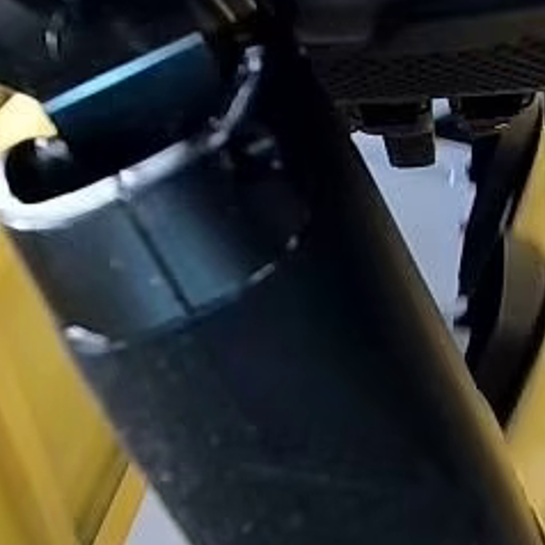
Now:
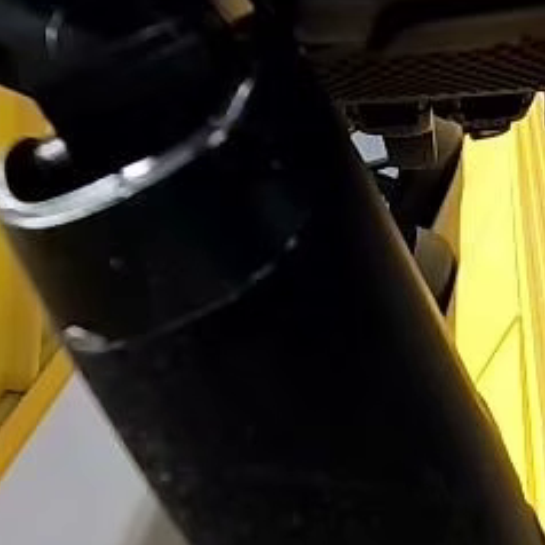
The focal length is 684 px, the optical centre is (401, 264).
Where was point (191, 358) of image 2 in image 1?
on the gripper
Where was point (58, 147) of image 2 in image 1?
on the gripper
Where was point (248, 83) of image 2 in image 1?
on the gripper
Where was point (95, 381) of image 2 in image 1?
on the gripper
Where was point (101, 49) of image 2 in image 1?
on the gripper
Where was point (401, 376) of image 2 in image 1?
on the gripper
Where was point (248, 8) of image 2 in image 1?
on the gripper
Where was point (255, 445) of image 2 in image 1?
on the gripper
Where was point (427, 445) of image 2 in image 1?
on the gripper
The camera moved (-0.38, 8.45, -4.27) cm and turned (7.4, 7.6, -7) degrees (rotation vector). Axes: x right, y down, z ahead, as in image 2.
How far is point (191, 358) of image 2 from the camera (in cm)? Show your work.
In image 1: it moves with the camera, so can't triangulate
Depth by eye ~ 6.1 cm
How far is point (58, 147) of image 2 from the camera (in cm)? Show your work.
In image 1: it moves with the camera, so can't triangulate
Depth by eye ~ 6.0 cm
